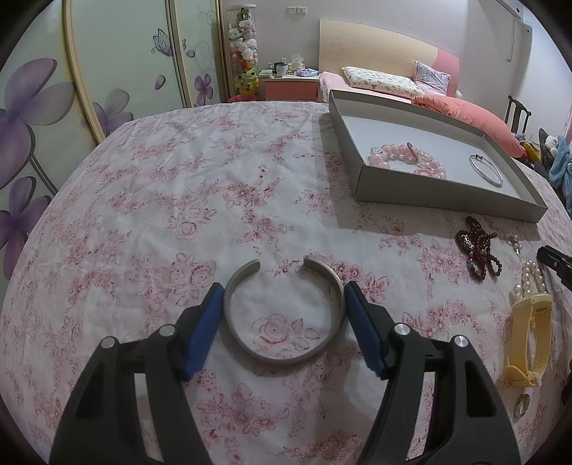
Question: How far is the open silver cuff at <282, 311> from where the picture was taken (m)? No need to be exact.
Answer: 0.12

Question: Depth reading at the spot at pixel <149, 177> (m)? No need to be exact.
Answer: 0.20

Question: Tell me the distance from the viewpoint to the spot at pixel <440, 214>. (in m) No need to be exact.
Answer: 0.17

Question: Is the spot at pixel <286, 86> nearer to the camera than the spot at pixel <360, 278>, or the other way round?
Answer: spot at pixel <360, 278>

